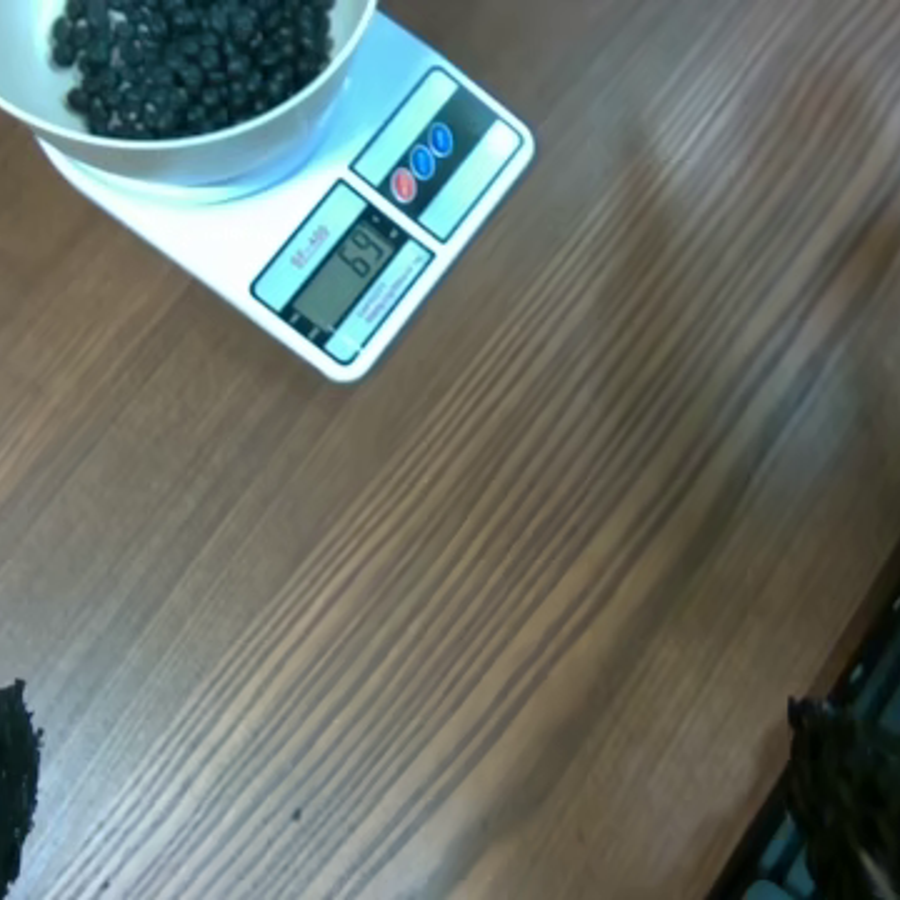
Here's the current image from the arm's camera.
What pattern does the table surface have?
Streaky wood grain
Figure out the three-component gripper-frame offset to the bowl at (181, 156). Measure in cm.
8.7 cm left, 4.1 cm up and 22.9 cm forward
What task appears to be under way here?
Weighing the bowl's contents
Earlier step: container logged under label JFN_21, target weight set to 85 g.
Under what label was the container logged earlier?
JFN_21
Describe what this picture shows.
A white bowl of small dark pieces sits on a white digital kitchen scale on a brown wooden table, with dark objects at the lower edges of the view.
